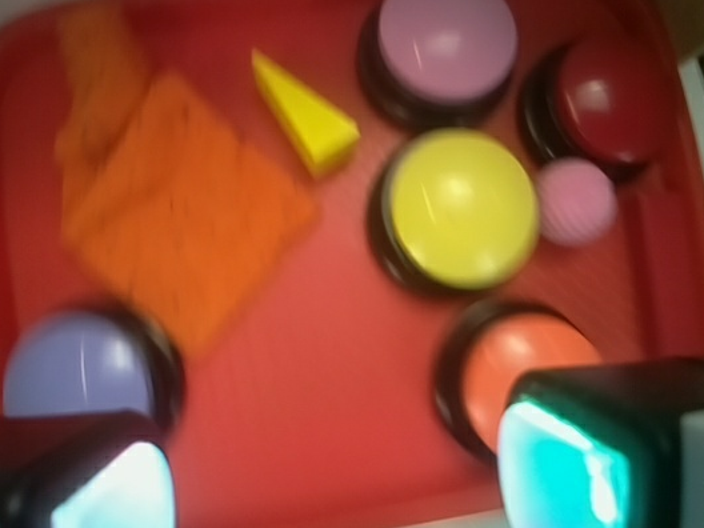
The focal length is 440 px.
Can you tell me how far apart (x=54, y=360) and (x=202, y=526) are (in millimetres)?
112

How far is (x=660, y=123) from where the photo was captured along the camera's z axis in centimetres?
22.1

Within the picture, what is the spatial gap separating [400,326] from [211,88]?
16.4cm

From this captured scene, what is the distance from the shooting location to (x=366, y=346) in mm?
232

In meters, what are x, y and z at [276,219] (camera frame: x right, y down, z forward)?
(-0.039, -0.024, 0.231)

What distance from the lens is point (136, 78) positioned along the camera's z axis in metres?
0.231

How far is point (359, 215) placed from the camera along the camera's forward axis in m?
0.238

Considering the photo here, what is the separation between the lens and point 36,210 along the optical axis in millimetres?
225

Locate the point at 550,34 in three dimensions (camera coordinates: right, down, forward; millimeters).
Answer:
(114, -132, 250)

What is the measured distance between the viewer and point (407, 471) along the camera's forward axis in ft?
0.745

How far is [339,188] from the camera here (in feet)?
0.781

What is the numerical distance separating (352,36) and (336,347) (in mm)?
171

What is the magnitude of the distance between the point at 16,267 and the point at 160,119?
111 millimetres

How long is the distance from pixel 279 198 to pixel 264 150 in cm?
2.8

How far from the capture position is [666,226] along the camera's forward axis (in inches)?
9.33

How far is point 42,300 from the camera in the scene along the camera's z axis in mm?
221

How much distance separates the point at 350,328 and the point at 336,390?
0.033 meters

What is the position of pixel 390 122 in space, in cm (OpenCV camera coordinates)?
(2.1, -7.7, 24.2)
